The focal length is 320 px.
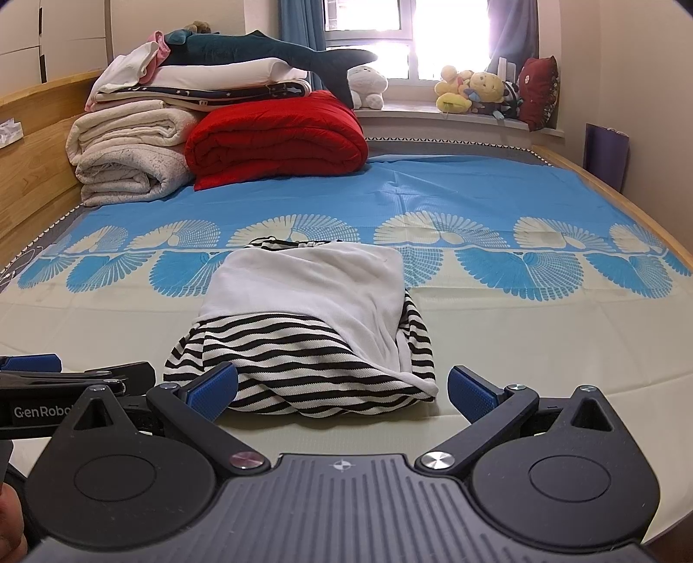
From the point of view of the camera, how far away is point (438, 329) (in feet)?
1.398

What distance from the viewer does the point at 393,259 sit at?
1.427 ft

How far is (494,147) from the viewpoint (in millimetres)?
1266

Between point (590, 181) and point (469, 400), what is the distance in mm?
1196

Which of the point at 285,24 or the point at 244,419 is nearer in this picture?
the point at 244,419

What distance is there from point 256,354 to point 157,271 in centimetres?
40.8

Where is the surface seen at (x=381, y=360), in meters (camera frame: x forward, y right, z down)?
(0.329, 0.040, 0.072)

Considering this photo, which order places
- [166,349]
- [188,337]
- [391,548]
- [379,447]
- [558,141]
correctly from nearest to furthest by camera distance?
[391,548]
[379,447]
[188,337]
[166,349]
[558,141]

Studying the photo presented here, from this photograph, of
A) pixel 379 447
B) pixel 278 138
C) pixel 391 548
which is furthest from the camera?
pixel 278 138

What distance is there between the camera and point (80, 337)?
439 mm

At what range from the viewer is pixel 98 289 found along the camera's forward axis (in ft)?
1.813

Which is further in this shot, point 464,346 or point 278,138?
point 278,138

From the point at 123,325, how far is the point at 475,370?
54.1 cm

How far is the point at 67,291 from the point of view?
55.5 cm

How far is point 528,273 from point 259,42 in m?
1.138

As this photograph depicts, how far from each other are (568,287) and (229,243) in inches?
26.42

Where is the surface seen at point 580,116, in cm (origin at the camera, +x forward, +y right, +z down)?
(105.4, 111.0, -80.8)

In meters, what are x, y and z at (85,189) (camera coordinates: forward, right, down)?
(0.991, -1.060, -0.417)

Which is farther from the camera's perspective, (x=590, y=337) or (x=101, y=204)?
(x=101, y=204)

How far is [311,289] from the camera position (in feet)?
1.308

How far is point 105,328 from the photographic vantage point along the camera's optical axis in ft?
1.494

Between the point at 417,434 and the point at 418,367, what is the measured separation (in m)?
0.074

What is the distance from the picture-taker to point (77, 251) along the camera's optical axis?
71.5 centimetres
